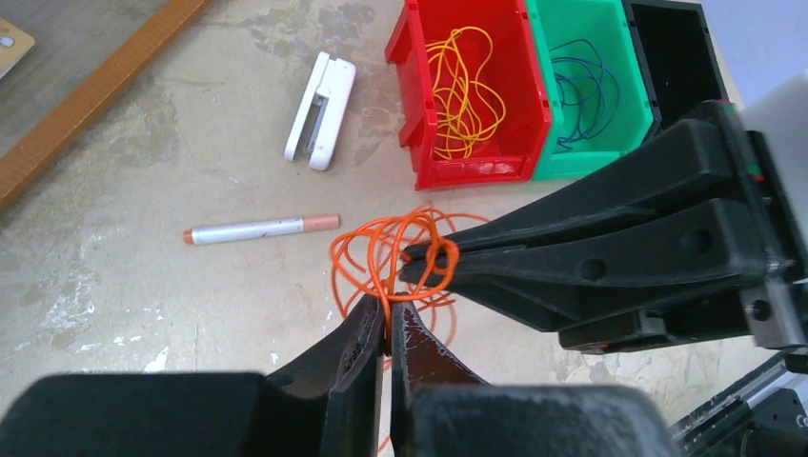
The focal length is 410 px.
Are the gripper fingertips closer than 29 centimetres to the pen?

yes

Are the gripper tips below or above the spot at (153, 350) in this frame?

above

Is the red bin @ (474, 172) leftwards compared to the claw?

no

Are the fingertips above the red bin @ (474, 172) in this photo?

no

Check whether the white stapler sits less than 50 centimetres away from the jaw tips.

yes

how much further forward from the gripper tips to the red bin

21.2 centimetres

